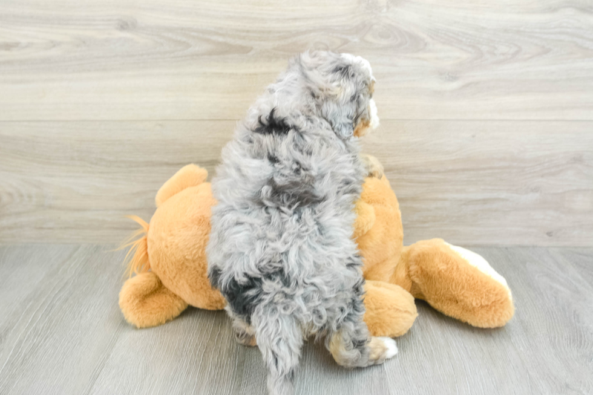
depth to the orange stuffed bear: 23.4 inches
the surface at 460,264 observed depth: 24.8 inches
measured distance the orange stuffed bear at pixel 376,243 to the surface at 460,264: 4.8 inches
distance from camera to the surface at 287,307: 19.4 inches
depth at the surface at 291,28: 26.7 inches
depth of the surface at 543,336: 24.3 inches
